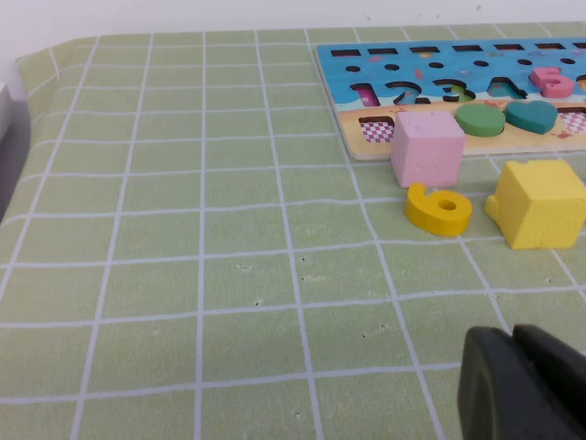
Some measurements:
Taking depth into account, pixel (64, 257) and pixel (308, 313) are 14.0 centimetres apart.
Pixel (481, 225) has a depth from the camera of 33.9 centimetres.
The camera's distance to pixel (509, 157) is greater than its distance to pixel (64, 257) by 8.6 centimetres.
When pixel (113, 354) and pixel (55, 112) are compared by distance to the camera, the closer is pixel (113, 354).
